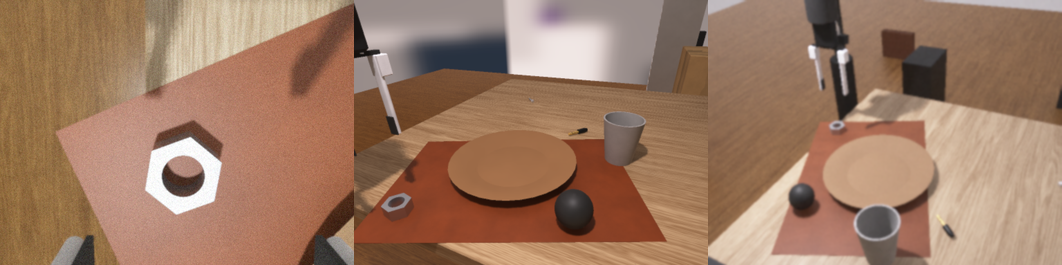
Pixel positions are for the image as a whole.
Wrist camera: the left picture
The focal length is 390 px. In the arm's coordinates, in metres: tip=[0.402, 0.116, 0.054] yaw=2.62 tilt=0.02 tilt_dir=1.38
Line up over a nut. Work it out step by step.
Nut: pixel (187, 193)
Spot straight below the gripper: (188, 154)
Gap right in the picture ≈ -0.001 m
Gap up in the picture ≈ -0.019 m
Picture right, in the arm's axes = (cos(yaw), sin(yaw)) = (cos(2.62), sin(2.62)) = (-0.867, 0.498)
Picture up, in the arm's axes = (-sin(yaw), cos(yaw)) = (-0.498, -0.867)
Move = gap right × picture right + gap up × picture up = -0.001 × (-0.867, 0.498) + (-0.019) × (-0.498, -0.867) = (0.010, 0.016) m
Target = tip + move = (0.402, 0.116) + (0.010, 0.016) = (0.412, 0.132) m
Distance to move = √(0.010² + 0.016²) = 0.019 m
Lined up to begin with (within 0.02 m)? 0.019 < 0.02, so yes
